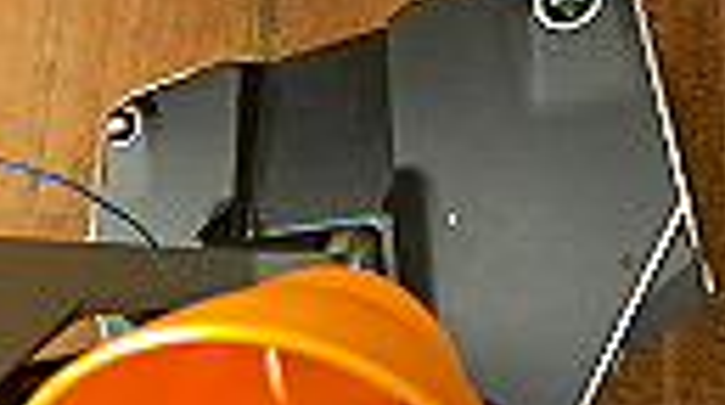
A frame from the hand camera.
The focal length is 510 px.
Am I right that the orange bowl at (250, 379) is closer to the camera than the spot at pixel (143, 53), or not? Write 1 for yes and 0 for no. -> 1
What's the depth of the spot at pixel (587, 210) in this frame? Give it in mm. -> 401 millimetres.
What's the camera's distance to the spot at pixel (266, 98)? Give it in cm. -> 60.4 centimetres.
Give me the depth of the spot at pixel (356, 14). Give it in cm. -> 86.0 centimetres.
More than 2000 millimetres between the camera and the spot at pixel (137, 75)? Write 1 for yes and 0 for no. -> 0
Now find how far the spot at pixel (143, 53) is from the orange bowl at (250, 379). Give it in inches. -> 42.2 inches.
